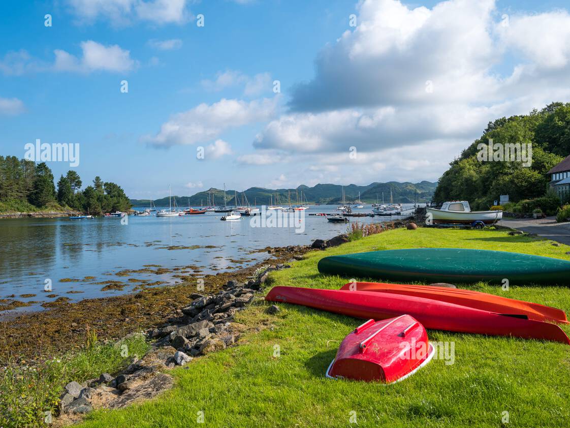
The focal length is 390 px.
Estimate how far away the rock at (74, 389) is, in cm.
591.0
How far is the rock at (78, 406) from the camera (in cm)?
505.9
